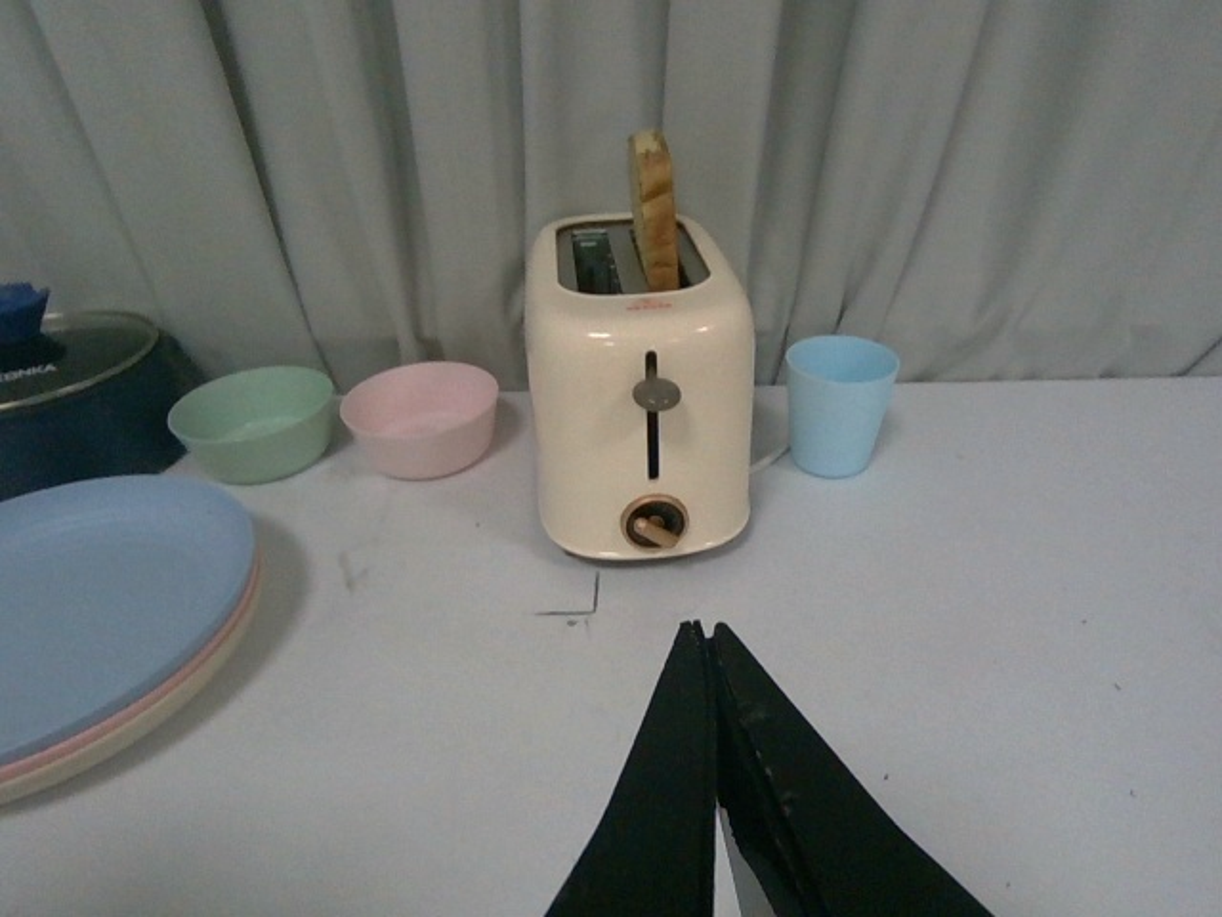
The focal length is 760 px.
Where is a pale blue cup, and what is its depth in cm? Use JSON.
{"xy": [825, 425], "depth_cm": 52.0}
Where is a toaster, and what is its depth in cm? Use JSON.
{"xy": [642, 377], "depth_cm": 39.6}
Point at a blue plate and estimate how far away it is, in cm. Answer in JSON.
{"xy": [125, 572], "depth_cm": 46.9}
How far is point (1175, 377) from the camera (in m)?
0.660
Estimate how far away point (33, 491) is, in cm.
52.9
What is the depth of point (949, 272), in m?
0.592
